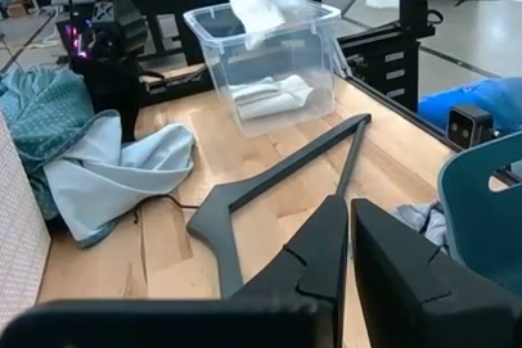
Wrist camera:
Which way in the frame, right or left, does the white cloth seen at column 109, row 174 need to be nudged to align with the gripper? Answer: right
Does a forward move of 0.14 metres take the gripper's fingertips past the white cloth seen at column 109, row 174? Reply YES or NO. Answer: NO
